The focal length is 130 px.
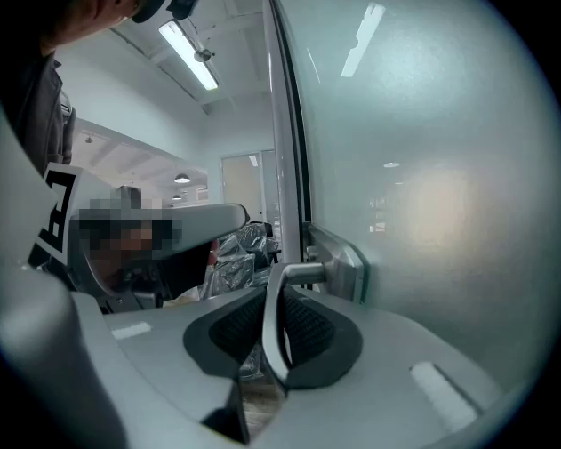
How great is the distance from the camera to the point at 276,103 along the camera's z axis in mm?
210

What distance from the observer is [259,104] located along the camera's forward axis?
2.485 m

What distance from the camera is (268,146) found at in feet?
8.921

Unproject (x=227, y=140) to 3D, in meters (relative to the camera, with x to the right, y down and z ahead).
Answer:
(-1.251, -1.973, 2.733)

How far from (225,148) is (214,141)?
363mm

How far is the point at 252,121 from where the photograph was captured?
102.16 inches

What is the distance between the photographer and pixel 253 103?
248.3 centimetres

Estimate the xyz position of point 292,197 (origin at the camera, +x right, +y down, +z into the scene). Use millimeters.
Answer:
(23, -49, 242)

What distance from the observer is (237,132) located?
2680mm

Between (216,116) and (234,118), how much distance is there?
19.76 inches

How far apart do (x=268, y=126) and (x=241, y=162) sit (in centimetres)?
101.6

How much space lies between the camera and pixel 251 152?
2.780m

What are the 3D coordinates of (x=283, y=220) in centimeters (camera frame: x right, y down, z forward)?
(0.5, -0.7, 25.1)

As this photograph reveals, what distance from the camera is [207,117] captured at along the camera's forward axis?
8.514 feet

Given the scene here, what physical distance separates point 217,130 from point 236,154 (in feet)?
2.812

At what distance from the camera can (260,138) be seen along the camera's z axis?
2.687 metres

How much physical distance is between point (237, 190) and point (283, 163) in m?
3.021
